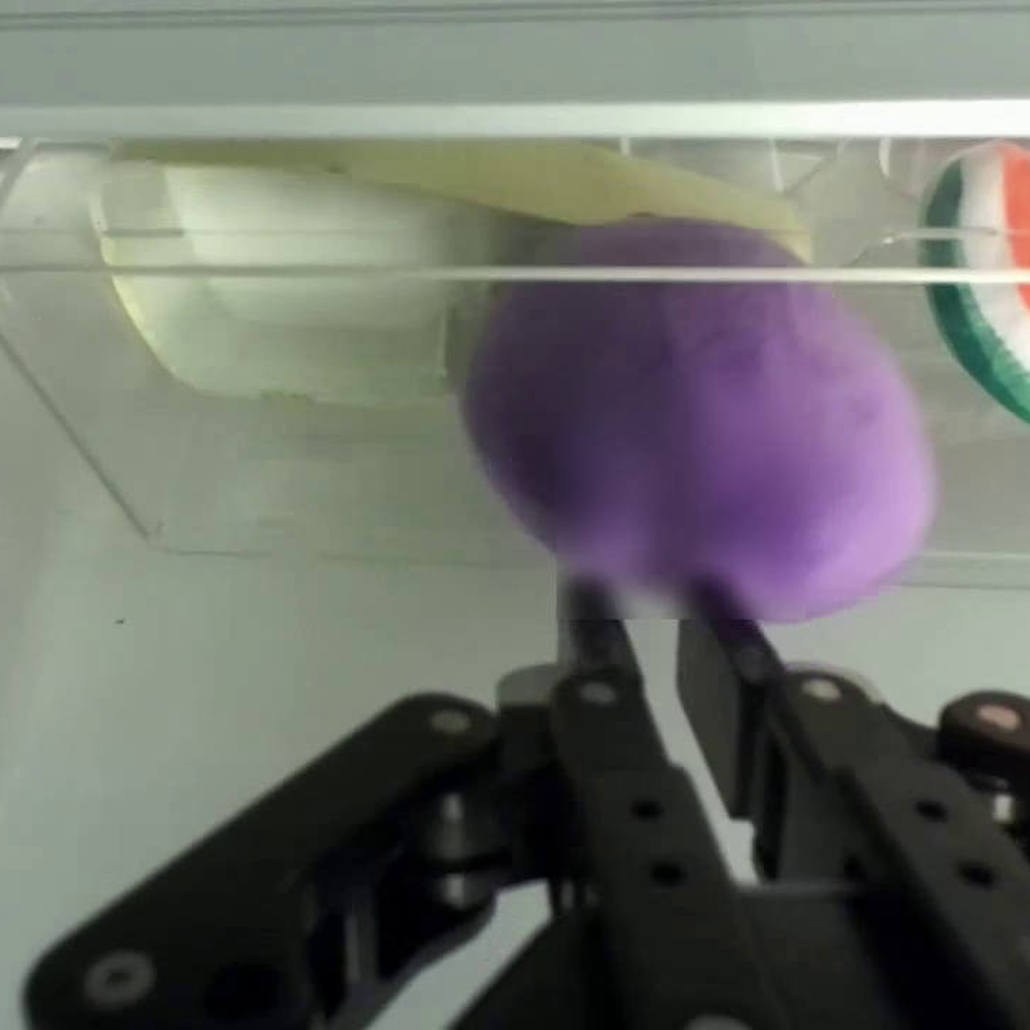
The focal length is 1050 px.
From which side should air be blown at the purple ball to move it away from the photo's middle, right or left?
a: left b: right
a
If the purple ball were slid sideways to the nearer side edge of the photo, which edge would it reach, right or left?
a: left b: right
b
